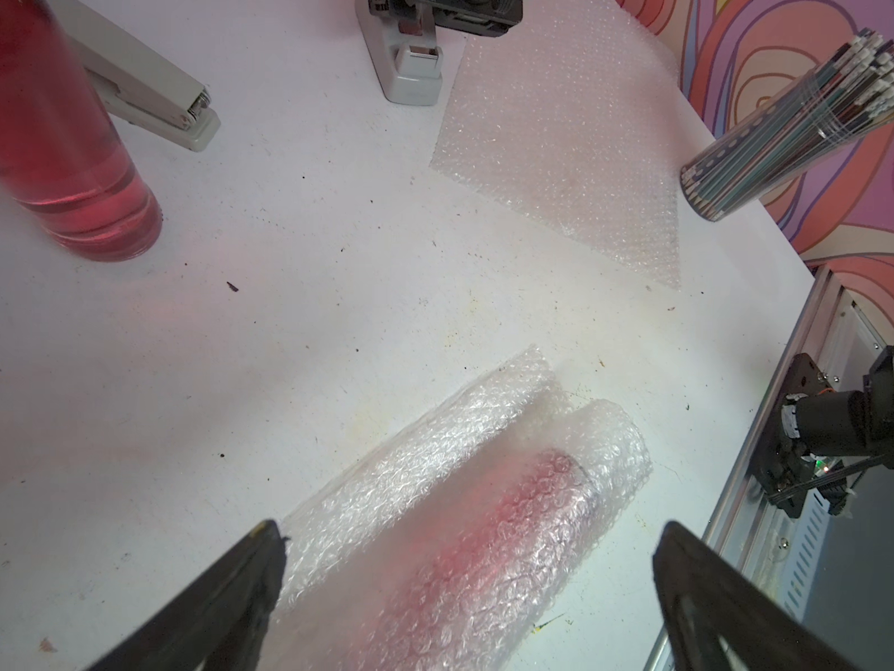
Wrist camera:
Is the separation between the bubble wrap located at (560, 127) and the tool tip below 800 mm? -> Yes.
